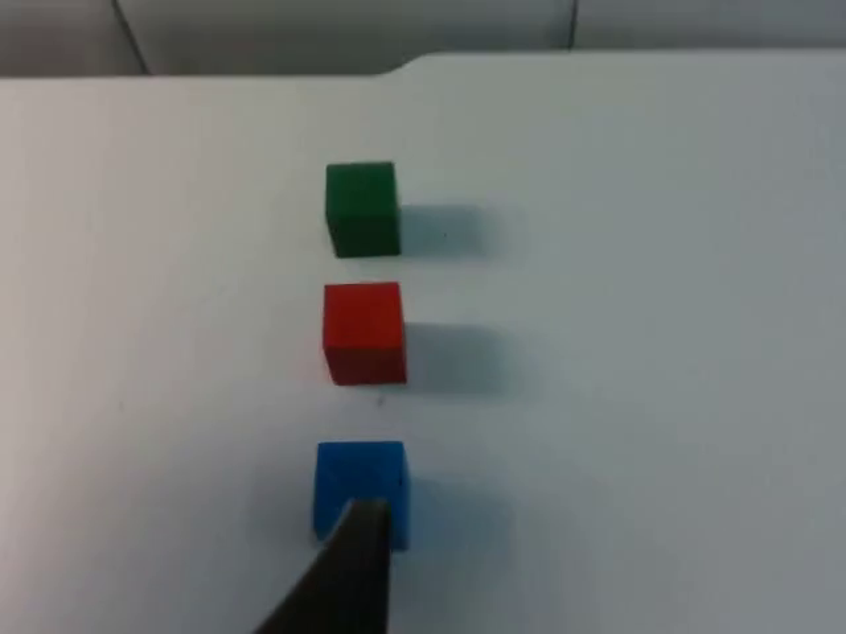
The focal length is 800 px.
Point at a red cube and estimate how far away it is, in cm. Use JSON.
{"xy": [362, 313], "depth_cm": 50.7}
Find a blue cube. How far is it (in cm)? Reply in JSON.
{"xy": [353, 469], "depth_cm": 44.6}
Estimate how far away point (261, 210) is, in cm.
62.7
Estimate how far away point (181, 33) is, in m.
0.77
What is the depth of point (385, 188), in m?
0.57
